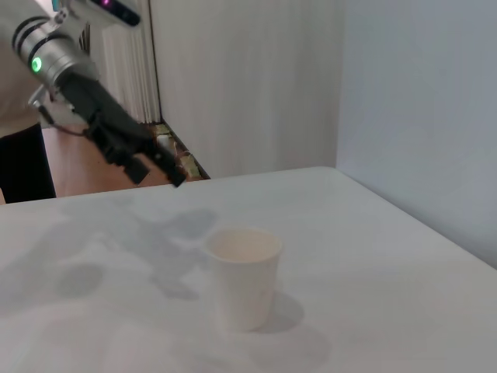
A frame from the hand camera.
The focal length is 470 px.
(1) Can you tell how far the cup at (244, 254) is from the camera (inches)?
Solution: roughly 17 inches
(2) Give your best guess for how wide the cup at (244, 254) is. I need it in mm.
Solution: roughly 55 millimetres
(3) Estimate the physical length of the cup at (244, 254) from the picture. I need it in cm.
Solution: roughly 9 centimetres
